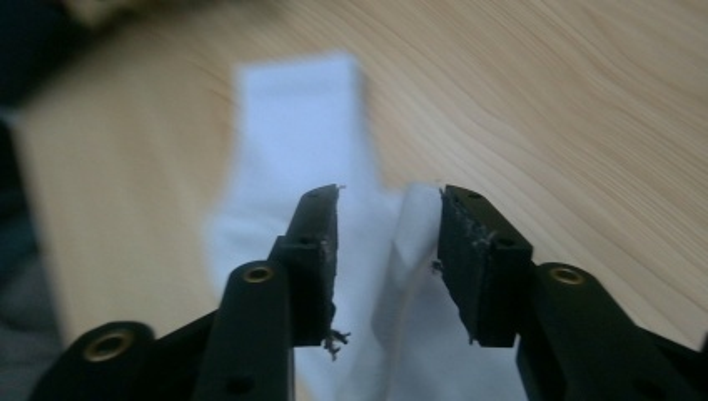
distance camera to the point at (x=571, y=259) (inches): 6.7
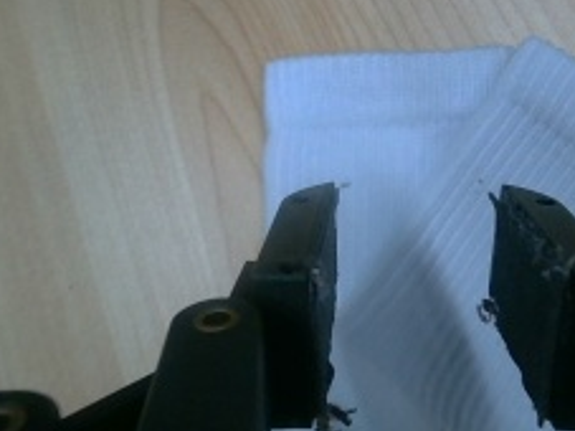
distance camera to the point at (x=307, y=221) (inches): 3.5
